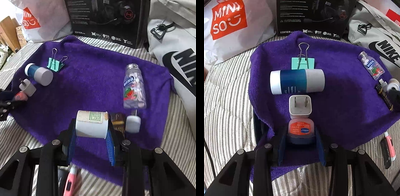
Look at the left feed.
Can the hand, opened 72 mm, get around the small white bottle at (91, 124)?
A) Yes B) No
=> A
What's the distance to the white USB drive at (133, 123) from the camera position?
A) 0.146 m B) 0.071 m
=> A
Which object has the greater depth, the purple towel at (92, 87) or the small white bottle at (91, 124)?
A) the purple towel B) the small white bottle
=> A
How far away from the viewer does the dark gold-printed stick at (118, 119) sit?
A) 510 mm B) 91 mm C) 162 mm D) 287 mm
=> C
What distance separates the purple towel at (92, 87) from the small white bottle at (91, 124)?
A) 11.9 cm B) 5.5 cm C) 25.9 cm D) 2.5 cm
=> A
